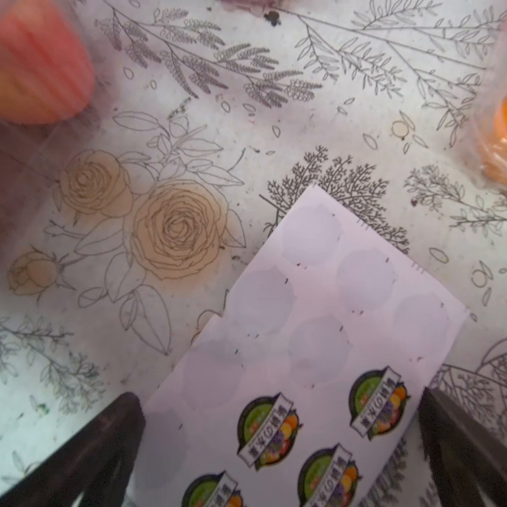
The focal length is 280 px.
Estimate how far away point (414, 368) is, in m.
0.102
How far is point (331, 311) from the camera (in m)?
0.107
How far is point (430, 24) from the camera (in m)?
0.134
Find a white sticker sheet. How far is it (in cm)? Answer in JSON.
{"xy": [318, 307], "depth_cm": 10.7}
